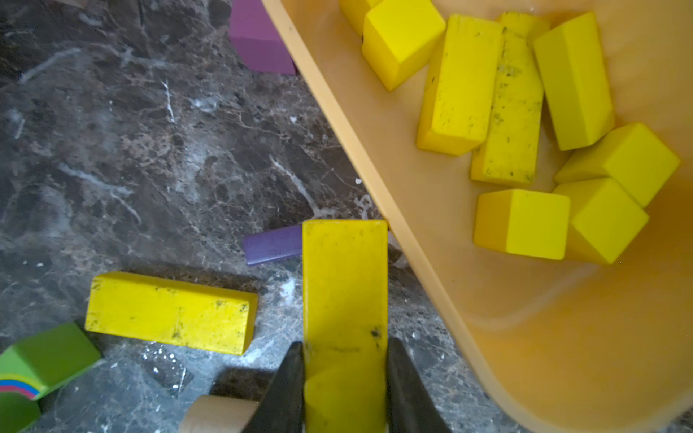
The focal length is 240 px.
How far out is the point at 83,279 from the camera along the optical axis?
150 mm

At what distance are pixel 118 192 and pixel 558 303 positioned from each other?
0.908 feet

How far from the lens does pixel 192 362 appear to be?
151 millimetres

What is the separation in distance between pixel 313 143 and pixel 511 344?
0.527 ft

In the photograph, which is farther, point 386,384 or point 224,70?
point 224,70

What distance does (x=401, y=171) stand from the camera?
0.150 metres

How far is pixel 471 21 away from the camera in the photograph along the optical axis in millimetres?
123

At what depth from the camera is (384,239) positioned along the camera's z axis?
8.2cm

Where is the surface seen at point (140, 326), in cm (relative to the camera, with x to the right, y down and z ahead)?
(-11.5, 5.9, 13.6)

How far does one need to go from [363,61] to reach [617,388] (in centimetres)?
19.2

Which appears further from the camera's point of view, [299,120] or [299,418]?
[299,120]

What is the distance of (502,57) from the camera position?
13.7 cm

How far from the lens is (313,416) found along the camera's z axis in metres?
0.080

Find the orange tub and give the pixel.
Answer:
(469,318)

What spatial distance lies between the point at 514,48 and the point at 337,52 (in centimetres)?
10.2

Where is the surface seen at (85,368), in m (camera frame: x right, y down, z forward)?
(-0.150, 0.083, 0.140)

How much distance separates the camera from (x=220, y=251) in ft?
0.498
